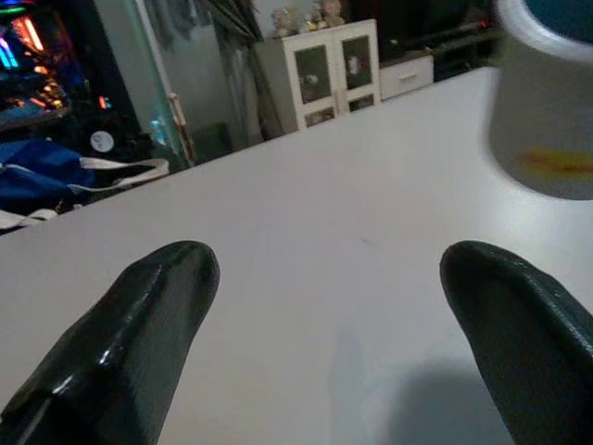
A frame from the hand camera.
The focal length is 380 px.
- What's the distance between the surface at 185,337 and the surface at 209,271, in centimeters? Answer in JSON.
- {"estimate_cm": 2.0}
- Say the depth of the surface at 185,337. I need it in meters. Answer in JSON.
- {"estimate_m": 0.087}
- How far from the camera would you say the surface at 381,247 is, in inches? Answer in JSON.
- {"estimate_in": 13.7}
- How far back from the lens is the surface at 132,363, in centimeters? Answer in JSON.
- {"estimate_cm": 6.1}
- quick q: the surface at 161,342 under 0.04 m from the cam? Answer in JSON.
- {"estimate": false}
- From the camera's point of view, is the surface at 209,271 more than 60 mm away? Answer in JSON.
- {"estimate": true}
